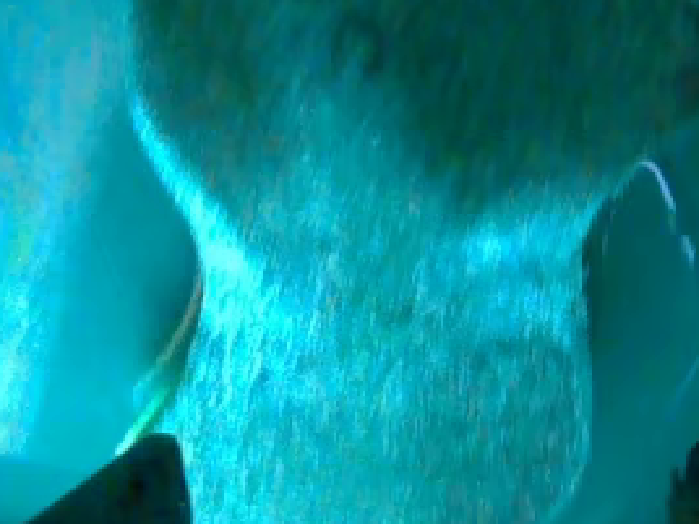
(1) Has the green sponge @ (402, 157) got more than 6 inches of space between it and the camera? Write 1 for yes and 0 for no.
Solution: 0
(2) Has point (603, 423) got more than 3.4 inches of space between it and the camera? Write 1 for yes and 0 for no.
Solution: 1
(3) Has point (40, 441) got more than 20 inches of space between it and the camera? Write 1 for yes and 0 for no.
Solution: 0
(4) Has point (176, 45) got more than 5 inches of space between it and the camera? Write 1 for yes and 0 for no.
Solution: 0
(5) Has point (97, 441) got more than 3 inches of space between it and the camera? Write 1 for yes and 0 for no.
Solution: 1
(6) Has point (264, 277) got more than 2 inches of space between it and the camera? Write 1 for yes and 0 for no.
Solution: 1
